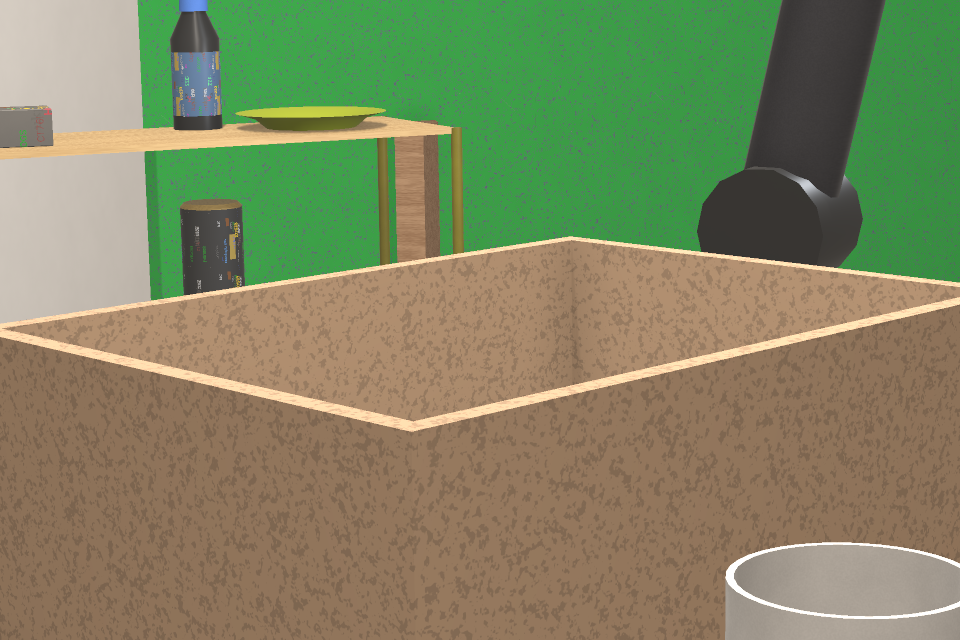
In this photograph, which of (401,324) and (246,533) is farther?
(401,324)

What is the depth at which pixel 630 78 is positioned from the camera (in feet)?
12.821

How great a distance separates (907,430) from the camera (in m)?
0.918

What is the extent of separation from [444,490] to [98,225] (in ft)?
6.332

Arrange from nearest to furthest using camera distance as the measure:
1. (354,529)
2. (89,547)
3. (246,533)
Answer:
(354,529)
(246,533)
(89,547)

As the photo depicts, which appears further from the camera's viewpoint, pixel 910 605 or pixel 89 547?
pixel 89 547

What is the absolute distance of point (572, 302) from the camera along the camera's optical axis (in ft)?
3.859

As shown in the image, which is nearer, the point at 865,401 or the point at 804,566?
the point at 804,566

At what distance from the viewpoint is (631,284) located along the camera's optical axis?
44.92 inches

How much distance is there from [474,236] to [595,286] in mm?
2652

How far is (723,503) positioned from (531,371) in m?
0.342

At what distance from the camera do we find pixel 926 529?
36.96 inches

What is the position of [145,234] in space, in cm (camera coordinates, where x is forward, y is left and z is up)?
(272.5, 45.3, 11.6)

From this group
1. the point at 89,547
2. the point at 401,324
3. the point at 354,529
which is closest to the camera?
the point at 354,529

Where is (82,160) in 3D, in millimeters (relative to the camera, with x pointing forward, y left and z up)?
(2524, 499, 200)

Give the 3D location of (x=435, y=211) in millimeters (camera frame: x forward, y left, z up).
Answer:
(3739, 83, 202)

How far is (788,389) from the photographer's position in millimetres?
851

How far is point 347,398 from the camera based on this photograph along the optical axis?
1.063 metres

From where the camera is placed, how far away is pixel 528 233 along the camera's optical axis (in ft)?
12.661

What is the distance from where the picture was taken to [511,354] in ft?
3.760

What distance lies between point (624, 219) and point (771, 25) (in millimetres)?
503

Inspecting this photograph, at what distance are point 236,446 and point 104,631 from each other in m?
0.139

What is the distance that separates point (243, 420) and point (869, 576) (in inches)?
9.71
